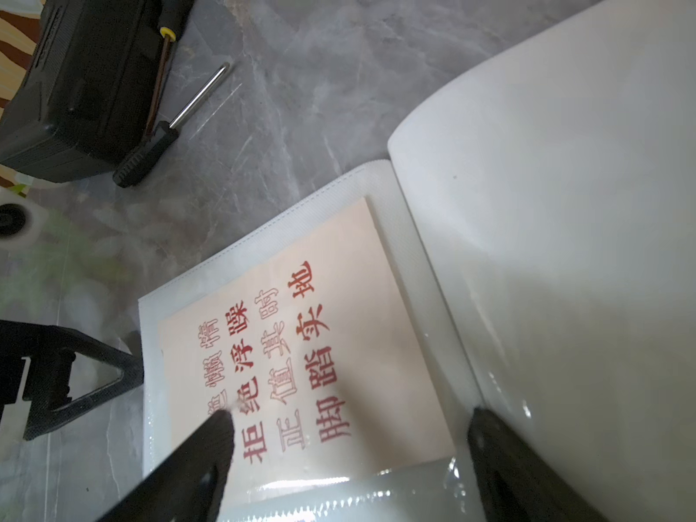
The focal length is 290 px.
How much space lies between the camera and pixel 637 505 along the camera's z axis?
2.48 inches

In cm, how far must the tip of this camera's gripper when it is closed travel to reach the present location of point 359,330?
2.9

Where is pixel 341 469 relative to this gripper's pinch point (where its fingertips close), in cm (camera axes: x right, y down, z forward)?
(-0.4, 1.2, -0.1)

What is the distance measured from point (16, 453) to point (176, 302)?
20.8 cm

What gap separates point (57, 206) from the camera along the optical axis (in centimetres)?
27.3

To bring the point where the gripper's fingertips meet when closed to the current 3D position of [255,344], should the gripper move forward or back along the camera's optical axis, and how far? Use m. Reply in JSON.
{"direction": "forward", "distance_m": 0.027}

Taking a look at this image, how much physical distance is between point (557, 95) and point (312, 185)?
0.089 meters

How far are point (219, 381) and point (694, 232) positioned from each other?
0.159 metres

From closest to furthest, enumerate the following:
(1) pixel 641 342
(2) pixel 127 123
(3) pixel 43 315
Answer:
(1) pixel 641 342 → (2) pixel 127 123 → (3) pixel 43 315

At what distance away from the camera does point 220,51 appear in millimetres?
185

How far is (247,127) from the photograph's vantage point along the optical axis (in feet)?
0.520

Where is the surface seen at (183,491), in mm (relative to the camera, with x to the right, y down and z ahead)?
(-38, 50, 69)

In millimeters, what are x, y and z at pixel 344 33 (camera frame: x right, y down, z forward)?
(-1, -99, 136)

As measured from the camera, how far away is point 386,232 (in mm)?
105

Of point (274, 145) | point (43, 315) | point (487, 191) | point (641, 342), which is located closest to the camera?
point (641, 342)

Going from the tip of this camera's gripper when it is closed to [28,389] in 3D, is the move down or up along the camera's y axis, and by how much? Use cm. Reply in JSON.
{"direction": "down", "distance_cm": 2.4}

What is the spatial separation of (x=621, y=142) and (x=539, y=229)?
2.8 cm

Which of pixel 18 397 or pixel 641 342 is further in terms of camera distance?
pixel 18 397

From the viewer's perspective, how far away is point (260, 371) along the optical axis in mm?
117

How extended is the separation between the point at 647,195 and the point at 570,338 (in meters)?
0.038

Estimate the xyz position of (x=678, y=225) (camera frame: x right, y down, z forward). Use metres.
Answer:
(0.078, -0.008, 0.068)

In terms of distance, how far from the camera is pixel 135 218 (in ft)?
0.660

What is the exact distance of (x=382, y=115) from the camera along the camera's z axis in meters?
0.117

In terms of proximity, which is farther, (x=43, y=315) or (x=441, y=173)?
(x=43, y=315)

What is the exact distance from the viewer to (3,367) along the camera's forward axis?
177mm

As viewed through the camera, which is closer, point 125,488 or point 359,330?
point 359,330

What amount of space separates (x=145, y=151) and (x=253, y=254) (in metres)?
0.126
